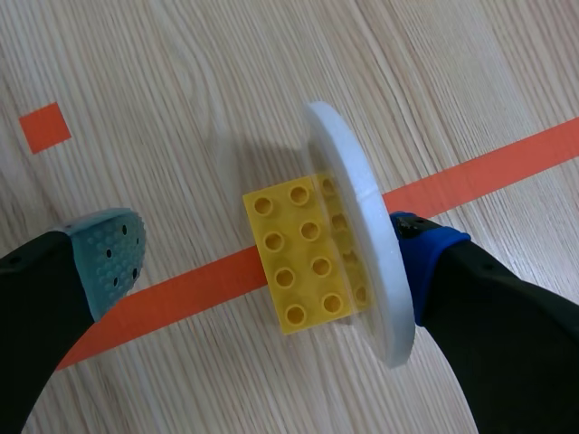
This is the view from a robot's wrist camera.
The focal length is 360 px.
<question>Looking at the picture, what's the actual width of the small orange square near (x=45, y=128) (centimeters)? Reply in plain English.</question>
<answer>Side to side, the width of the small orange square near (x=45, y=128) is about 2.0 centimeters.</answer>
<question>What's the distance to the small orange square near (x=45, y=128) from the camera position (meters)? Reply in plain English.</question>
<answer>The distance from the camera to the small orange square near (x=45, y=128) is 0.175 meters.</answer>
